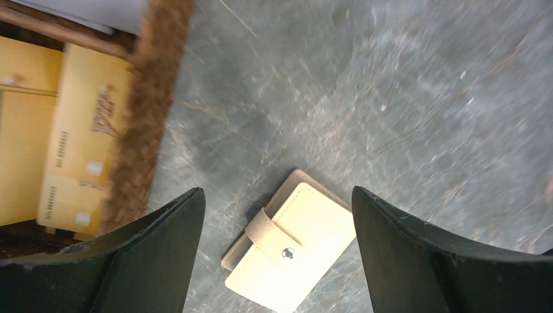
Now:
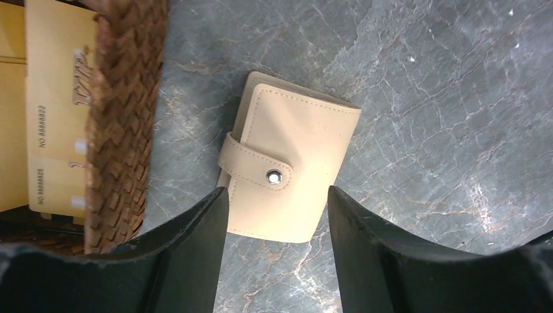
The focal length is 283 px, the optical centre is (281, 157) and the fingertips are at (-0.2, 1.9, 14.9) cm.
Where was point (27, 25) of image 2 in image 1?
[65, 67]
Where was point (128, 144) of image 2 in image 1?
[137, 167]
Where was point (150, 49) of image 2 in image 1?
[165, 90]
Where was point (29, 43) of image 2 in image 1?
[63, 81]
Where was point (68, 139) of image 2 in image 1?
[82, 161]
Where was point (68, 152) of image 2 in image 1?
[80, 172]
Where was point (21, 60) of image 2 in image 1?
[54, 94]
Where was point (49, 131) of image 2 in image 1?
[67, 153]
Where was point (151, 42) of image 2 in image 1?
[166, 85]
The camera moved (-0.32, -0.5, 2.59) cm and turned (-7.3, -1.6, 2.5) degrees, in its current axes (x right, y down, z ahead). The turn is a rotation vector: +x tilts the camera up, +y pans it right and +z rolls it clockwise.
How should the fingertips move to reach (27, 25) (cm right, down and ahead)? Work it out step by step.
Match in image 1: (65, 67)
Lens distortion: small
Without the rotation = (65, 67) rotated by (7.3, 1.6, -2.5) degrees = (63, 38)
Parallax in x = 63 - 27 = 36 px
Pixels from centre = 63 - 281 = -218 px
Depth = (focal length * move right - pixels from centre * move ahead) / parallax = (283 * (-0.32) - (-218) * 2.59) / 36 = (-90.56 - (-564.62)) / 36 = 474.06 / 36 = 13.2 cm
Right of the camera = (x - centre x) * depth / focal length = (27 - 281) * 13.2 / 283 = -11.8 cm
Down from the camera = (y - centre y) * depth / focal length = (25 - 157) * 13.2 / 283 = -6.2 cm
From the fingertips = (right, down, depth) - fingertips = (-11.8, -6.2, 13.2) - (-0.2, 1.9, 14.9) = (-11.6, -8.1, -1.7) cm
Between the fingers? no
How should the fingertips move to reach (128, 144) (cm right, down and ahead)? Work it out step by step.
Match in image 1: (137, 167)
Lens distortion: small
Without the rotation = (137, 167) rotated by (7.3, 1.6, -2.5) degrees = (146, 137)
Parallax in x = 146 - 128 = 18 px
Pixels from centre = 146 - 281 = -135 px
Depth = (focal length * move right - pixels from centre * move ahead) / parallax = (283 * (-0.32) - (-135) * 2.59) / 18 = (-90.56 - (-349.65)) / 18 = 259.09 / 18 = 14.4 cm
Right of the camera = (x - centre x) * depth / focal length = (128 - 281) * 14.4 / 283 = -7.8 cm
Down from the camera = (y - centre y) * depth / focal length = (144 - 157) * 14.4 / 283 = -0.7 cm
From the fingertips = (right, down, depth) - fingertips = (-7.8, -0.7, 14.4) - (-0.2, 1.9, 14.9) = (-7.6, -2.6, -0.5) cm
Between the fingers? no
